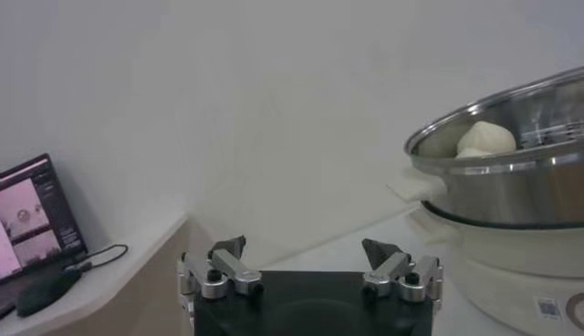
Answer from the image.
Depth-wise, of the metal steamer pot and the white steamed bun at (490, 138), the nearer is the metal steamer pot.
